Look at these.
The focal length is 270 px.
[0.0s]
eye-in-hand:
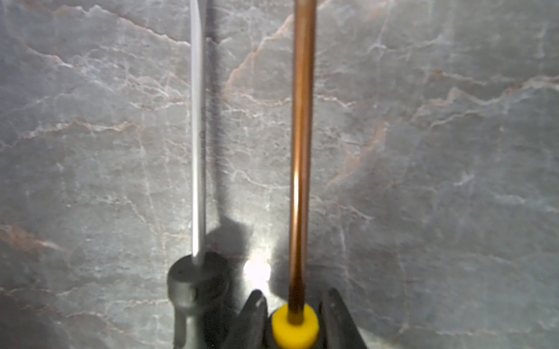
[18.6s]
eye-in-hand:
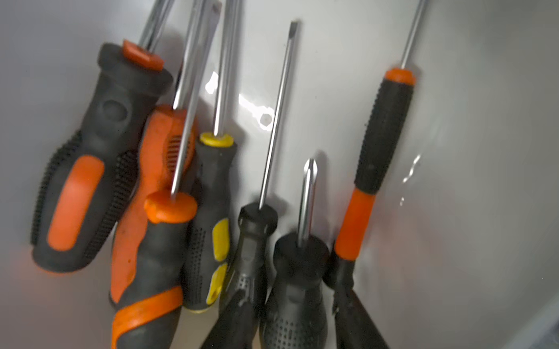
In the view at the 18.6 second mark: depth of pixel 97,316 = 13 centimetres
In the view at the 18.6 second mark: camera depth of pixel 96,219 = 11 centimetres
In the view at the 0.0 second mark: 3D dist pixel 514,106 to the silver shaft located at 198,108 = 10 centimetres
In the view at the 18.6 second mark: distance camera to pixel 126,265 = 12 centimetres
